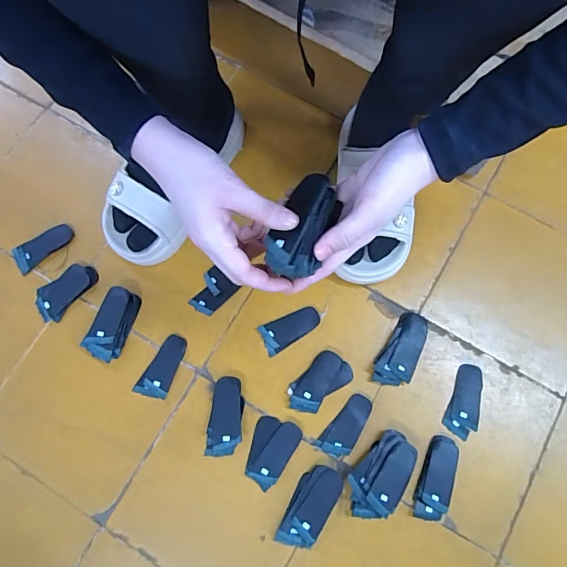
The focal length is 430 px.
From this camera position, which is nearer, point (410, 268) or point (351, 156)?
point (351, 156)

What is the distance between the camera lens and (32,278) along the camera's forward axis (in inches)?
22.06

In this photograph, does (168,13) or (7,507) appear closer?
(168,13)

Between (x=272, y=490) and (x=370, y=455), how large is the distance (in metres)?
0.12

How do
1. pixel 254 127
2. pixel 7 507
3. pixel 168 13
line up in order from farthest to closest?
1. pixel 254 127
2. pixel 7 507
3. pixel 168 13

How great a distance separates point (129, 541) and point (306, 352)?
292 mm

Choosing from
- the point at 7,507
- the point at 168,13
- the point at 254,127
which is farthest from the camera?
the point at 254,127

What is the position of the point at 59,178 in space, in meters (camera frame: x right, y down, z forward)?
(-0.307, -0.145, 0.596)

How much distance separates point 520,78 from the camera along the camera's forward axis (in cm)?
28.8

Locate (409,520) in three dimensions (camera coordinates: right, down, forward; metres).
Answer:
(0.143, 0.268, 0.482)

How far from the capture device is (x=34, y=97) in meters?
0.62

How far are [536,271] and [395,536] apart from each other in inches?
14.73

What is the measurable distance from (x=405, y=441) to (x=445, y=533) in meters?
0.11

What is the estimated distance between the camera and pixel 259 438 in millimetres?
506

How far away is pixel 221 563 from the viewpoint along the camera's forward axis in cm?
47.6

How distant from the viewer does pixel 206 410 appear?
517 mm

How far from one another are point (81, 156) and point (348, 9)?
0.40 m

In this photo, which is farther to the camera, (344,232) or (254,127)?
(254,127)

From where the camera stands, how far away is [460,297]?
1.807 feet

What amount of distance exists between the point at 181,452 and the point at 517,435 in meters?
0.40

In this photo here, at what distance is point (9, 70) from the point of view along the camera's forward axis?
24.67 inches

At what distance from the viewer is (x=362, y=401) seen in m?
0.52

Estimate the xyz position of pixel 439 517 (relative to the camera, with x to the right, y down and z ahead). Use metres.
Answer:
(0.176, 0.264, 0.479)
